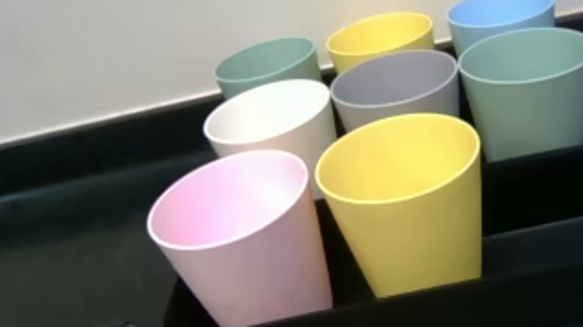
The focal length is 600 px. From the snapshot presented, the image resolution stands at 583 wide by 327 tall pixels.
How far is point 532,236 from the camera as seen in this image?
318mm

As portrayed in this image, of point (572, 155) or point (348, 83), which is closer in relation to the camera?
point (572, 155)

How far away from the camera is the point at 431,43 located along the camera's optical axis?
1.415ft

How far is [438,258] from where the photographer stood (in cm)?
25.8

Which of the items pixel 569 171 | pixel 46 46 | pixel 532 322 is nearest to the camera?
pixel 532 322

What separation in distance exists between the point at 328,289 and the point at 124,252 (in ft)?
0.655

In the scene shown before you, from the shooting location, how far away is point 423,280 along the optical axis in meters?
0.264

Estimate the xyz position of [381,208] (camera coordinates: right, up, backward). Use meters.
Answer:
(0.038, -0.019, -0.244)

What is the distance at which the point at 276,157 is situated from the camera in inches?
11.82

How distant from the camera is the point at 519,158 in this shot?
307 millimetres

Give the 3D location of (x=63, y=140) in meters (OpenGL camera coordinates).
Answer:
(-0.193, 0.019, -0.559)

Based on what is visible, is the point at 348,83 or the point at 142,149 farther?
the point at 142,149

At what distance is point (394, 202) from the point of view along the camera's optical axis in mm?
241

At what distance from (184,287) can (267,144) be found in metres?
0.085

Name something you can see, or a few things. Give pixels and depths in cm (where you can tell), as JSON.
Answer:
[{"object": "yellow cup", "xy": [407, 197]}, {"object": "pink cup", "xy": [247, 236], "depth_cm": 25.1}]

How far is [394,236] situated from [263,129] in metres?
0.143

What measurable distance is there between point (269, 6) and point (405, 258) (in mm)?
312

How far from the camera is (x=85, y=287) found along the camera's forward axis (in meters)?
0.424
